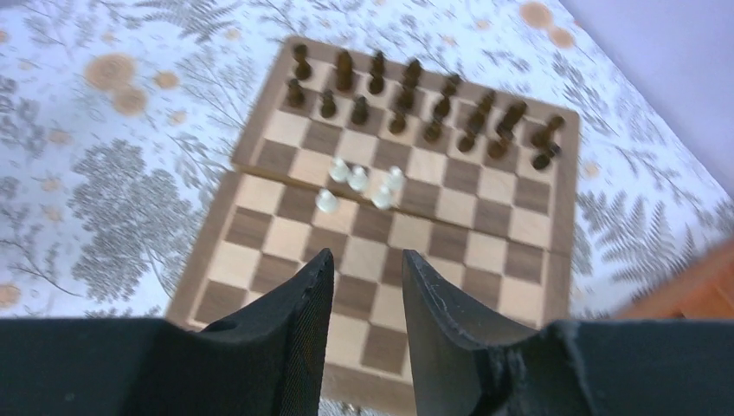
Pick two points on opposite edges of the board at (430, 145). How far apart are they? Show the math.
True size ≈ 28.5 cm
Edges: (258, 101), (575, 183)
Apparent size = √((575 − 258)² + (183 − 101)²) = 327 px
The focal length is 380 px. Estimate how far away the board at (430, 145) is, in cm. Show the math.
Depth = focal length × true size ÷ apparent size = 380 × 28.5 ÷ 327 = 33.1 cm
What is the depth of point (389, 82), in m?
0.34
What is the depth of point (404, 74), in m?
0.30
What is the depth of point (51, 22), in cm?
37.2
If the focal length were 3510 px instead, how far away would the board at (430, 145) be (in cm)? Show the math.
Depth = focal length × true size ÷ apparent size = 3510 × 28.5 ÷ 327 = 305.9 cm
